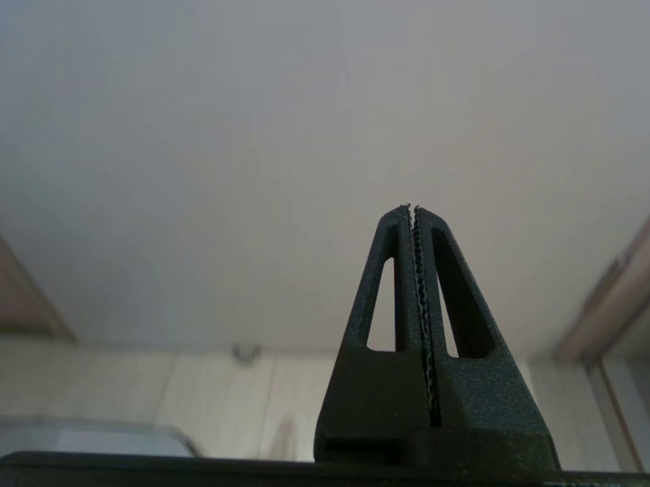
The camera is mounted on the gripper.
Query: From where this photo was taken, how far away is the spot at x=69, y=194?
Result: 57.5 centimetres
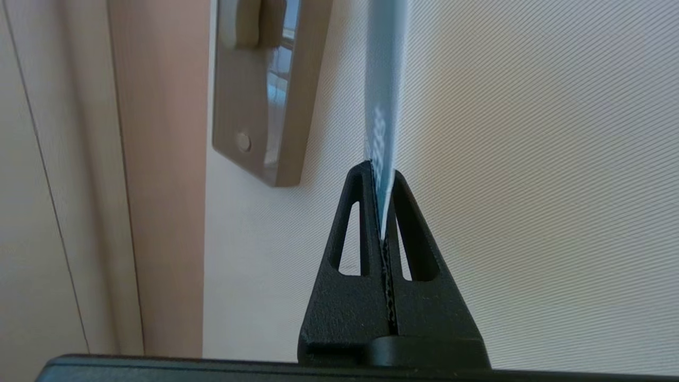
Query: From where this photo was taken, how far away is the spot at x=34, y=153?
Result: 45.2 centimetres
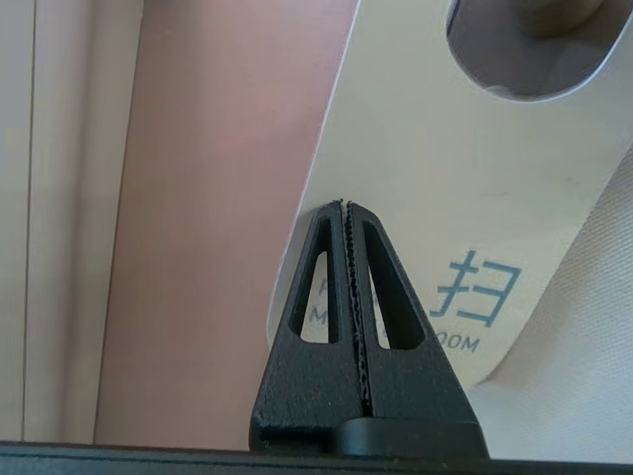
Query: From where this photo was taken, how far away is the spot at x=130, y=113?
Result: 44.7 centimetres
